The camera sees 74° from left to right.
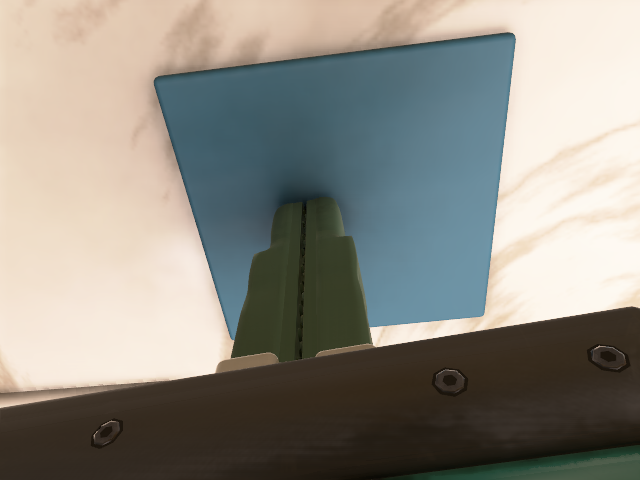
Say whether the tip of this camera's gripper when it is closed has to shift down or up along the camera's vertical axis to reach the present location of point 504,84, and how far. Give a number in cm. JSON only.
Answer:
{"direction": "up", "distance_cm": 4.2}

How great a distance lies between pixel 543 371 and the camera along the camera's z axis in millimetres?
56

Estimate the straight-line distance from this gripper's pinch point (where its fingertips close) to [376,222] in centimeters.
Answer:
2.4

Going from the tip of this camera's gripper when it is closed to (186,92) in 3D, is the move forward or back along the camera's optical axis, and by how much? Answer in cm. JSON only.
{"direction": "back", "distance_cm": 2.3}

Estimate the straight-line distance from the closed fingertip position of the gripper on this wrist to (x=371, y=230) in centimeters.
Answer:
2.3

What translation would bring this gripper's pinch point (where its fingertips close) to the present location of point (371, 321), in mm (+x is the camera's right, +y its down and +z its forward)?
(25, 40, 26)

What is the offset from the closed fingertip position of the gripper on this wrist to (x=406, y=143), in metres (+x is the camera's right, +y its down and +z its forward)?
(0.032, -0.026, -0.014)

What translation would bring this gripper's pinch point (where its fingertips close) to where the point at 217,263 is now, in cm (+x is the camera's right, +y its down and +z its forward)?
(-3.6, 1.5, 0.9)

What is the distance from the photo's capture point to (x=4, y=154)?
14.4 centimetres

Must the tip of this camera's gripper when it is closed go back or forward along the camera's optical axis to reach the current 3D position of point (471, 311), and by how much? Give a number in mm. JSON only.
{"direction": "forward", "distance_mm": 24}

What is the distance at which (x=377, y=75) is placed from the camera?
0.128 m

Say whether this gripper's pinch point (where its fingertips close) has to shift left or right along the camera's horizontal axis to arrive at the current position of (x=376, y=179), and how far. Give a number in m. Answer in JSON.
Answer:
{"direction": "right", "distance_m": 0.023}

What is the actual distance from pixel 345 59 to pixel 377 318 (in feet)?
0.337

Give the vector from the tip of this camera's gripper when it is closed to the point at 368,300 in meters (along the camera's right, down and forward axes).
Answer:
(0.023, 0.030, 0.020)

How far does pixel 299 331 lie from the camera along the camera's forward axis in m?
0.094

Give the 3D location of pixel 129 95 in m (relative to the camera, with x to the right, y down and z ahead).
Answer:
(-0.061, -0.046, 0.134)

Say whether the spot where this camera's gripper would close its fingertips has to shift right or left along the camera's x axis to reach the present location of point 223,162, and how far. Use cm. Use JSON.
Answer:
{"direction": "left", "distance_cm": 2.9}

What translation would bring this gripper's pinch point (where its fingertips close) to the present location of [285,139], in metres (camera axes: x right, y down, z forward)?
(-0.008, -0.027, -0.015)

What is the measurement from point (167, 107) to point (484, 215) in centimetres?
11.4

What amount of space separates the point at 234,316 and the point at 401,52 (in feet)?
0.386
